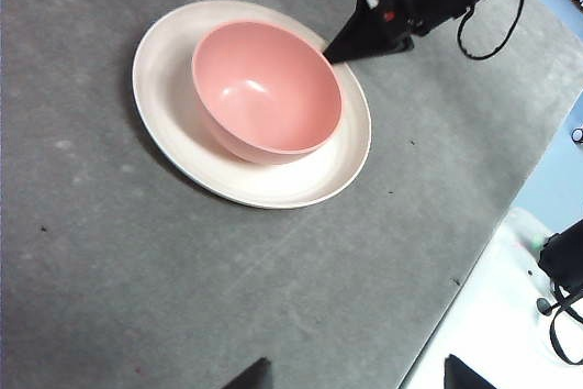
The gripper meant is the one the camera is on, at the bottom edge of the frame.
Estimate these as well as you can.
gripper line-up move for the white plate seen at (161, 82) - left 6 in / up 2 in
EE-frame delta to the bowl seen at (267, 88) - left 3 in / up 2 in / forward 15 in
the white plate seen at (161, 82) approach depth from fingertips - 13 in
